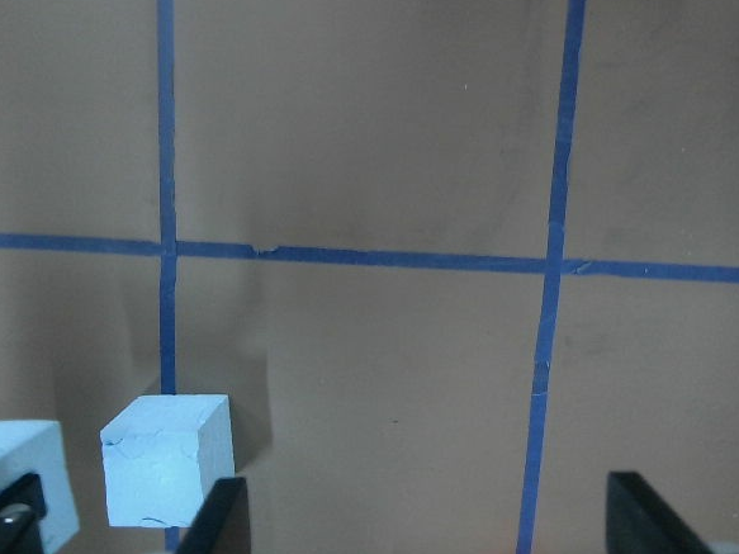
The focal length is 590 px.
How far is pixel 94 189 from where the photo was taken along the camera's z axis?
376 millimetres

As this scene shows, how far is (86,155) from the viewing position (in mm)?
373

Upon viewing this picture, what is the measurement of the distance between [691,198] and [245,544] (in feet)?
1.08

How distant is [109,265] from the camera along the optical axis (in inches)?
15.15

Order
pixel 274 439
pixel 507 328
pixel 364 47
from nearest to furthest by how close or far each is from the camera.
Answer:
pixel 364 47
pixel 507 328
pixel 274 439

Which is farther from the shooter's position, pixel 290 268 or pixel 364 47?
pixel 290 268

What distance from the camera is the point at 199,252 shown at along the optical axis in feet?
1.25

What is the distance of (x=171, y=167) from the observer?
0.37 meters

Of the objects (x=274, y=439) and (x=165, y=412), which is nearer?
(x=165, y=412)

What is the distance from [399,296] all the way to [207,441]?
0.15m

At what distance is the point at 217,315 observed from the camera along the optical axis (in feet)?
1.27

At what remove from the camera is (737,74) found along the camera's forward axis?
339mm

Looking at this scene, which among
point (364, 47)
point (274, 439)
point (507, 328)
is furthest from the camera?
point (274, 439)

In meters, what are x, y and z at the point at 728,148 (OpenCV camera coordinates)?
(0.214, -0.077, 0.347)

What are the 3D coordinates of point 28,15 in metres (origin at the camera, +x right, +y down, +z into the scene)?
(-0.207, -0.159, 0.359)

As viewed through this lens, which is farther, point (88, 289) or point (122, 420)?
point (88, 289)

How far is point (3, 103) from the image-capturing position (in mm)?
370

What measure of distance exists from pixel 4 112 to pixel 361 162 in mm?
226

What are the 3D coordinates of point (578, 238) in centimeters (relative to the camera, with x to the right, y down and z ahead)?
(12.9, -2.4, 36.2)

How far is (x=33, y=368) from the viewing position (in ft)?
1.32

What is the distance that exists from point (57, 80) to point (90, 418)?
222 mm

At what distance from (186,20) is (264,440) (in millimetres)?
271

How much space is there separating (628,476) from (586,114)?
0.866 feet
